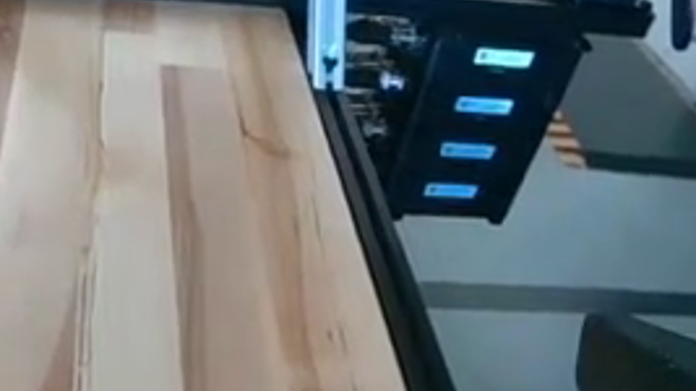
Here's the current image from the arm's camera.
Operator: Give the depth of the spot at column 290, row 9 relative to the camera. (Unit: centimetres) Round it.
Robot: About 62 centimetres.
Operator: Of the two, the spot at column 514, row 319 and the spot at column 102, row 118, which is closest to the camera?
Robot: The spot at column 102, row 118, it seems.
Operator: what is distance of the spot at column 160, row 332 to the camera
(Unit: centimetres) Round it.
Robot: Around 36 centimetres.
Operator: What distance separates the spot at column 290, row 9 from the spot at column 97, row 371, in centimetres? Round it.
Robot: That's roughly 36 centimetres.
